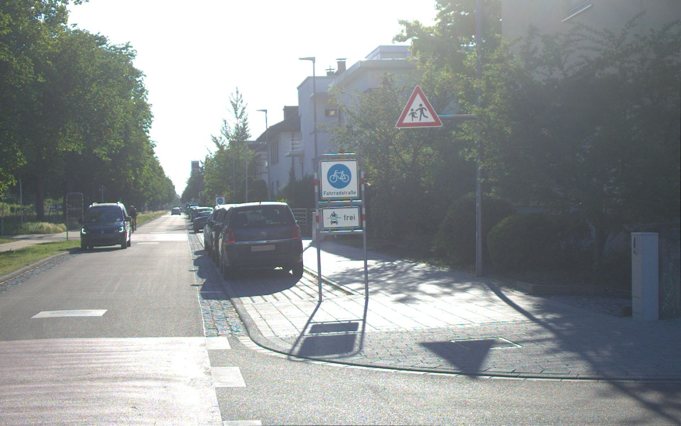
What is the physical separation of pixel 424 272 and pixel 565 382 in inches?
536

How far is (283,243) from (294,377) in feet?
48.1

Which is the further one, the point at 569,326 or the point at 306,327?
the point at 306,327

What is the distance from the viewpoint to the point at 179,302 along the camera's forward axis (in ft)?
67.1

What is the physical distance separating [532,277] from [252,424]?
498 inches

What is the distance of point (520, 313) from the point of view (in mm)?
15966

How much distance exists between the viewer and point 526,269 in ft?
71.4

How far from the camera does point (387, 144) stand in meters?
34.5

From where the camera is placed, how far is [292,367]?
38.3ft

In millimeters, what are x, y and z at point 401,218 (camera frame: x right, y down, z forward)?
(2028, 325, 38865)

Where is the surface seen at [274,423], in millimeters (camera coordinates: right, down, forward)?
(-445, 1486, 8473)

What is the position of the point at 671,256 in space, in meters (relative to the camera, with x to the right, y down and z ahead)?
(3.70, 0.53, 13.47)

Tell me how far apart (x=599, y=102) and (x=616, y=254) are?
9.76 feet

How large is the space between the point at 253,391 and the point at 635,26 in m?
14.8

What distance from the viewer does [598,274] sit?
19780mm

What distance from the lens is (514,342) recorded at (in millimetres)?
12801

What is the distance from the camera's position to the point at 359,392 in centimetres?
1003

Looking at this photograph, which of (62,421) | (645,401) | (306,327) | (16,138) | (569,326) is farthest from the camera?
(16,138)

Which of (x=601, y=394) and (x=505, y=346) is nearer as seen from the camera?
(x=601, y=394)

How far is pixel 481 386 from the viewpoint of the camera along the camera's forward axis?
1033 cm

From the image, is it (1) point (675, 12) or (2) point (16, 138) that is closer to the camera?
(1) point (675, 12)

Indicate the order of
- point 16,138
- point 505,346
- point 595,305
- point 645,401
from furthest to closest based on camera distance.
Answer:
1. point 16,138
2. point 595,305
3. point 505,346
4. point 645,401

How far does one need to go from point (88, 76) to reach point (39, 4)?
3.92 m
